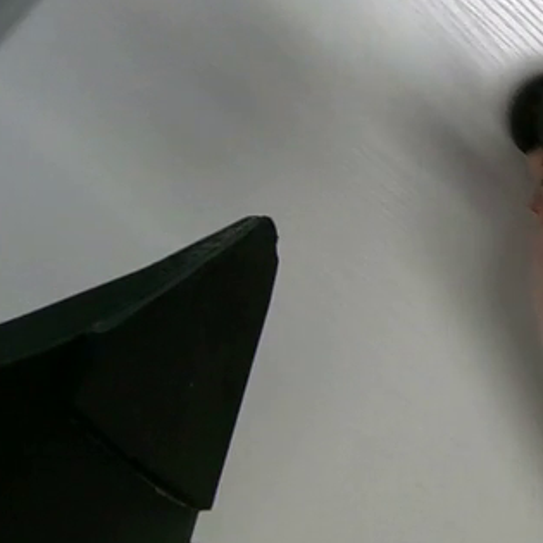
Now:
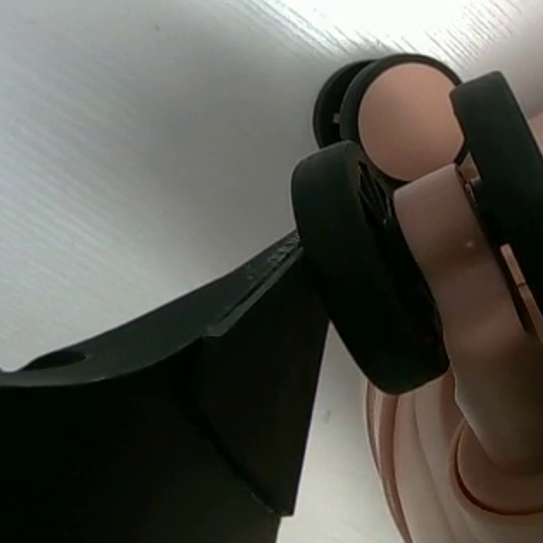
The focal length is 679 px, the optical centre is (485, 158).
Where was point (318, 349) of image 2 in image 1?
on the gripper
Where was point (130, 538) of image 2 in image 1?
on the gripper
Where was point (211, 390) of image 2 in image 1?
on the gripper
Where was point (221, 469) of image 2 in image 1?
on the gripper
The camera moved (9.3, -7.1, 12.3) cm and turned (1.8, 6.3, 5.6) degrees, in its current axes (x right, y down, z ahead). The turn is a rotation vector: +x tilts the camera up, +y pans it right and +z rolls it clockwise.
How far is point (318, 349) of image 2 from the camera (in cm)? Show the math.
Same point in image 1: it moves with the camera, so can't triangulate
Depth by eye: about 12.8 cm
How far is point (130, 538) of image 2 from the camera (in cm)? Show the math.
Same point in image 1: it moves with the camera, so can't triangulate
Depth by eye: about 6.8 cm
